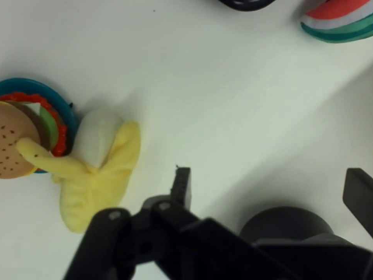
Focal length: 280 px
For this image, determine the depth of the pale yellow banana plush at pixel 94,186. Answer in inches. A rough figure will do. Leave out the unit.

11

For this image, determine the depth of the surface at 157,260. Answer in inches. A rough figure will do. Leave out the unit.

5

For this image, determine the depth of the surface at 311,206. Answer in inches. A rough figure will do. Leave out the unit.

13

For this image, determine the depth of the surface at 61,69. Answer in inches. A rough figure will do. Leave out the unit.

11

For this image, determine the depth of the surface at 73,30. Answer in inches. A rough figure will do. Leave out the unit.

11

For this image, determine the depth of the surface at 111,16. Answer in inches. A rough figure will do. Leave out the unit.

11

